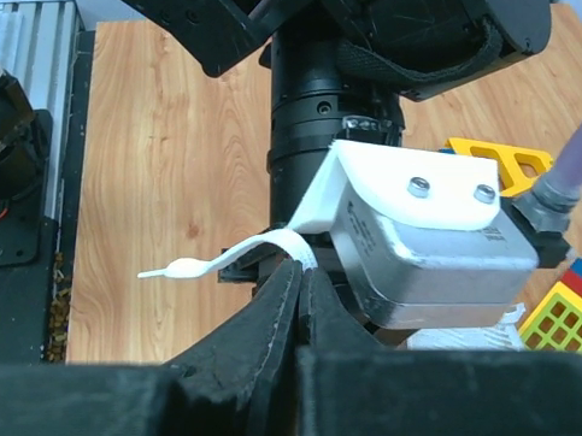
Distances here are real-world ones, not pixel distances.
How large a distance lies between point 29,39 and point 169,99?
0.212 m

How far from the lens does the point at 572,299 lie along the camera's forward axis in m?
0.474

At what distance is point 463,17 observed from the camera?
0.531ft

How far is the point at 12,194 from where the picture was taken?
532 mm

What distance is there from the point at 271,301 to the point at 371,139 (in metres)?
0.111

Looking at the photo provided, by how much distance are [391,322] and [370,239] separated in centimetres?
2.1

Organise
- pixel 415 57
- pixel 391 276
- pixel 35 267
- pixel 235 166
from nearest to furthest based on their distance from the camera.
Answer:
1. pixel 391 276
2. pixel 415 57
3. pixel 35 267
4. pixel 235 166

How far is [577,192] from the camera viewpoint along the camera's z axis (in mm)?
130

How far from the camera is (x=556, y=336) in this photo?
45.3cm

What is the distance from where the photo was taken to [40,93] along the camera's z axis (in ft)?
2.081

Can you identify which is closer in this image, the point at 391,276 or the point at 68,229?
the point at 391,276

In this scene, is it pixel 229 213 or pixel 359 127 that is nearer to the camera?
pixel 359 127

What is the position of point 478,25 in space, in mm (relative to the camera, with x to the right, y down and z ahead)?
(60, -62, 161)

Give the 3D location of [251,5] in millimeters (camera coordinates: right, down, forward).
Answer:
(-14, -79, 193)

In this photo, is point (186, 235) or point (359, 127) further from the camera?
point (186, 235)

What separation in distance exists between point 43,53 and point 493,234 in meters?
0.689

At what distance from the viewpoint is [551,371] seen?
0.032 m

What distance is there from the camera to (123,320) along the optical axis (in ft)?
1.602

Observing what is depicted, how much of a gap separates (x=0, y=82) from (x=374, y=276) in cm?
42.9

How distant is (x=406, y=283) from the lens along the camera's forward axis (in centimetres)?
11.7

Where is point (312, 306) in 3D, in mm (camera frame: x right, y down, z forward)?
(5, 19, 109)

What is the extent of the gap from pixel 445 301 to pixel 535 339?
38.7 centimetres

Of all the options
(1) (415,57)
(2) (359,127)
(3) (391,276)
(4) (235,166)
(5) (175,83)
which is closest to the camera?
(3) (391,276)
